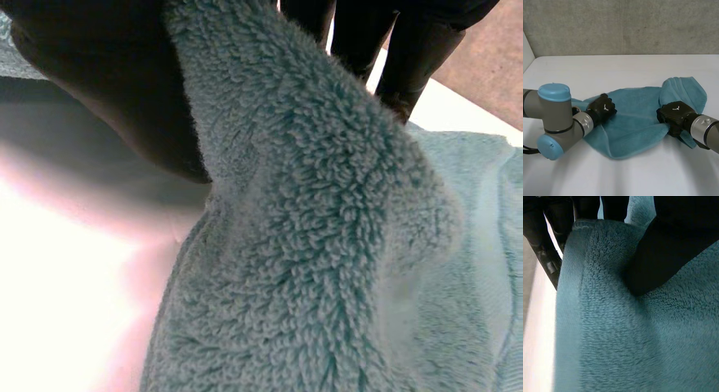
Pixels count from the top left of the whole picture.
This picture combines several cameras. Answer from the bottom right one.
The range from the camera to the surface at (552, 300) is 431 mm.
The camera sees the surface at (534, 308) at a depth of 502 mm.
Between the surface at (523, 258) and the surface at (534, 351), the greater distance from the camera belongs to the surface at (523, 258).
Measured from the camera, the surface at (542, 272) sits behind the surface at (527, 347) by 77 mm.
The distance from the camera to the surface at (543, 276) is 527 mm.
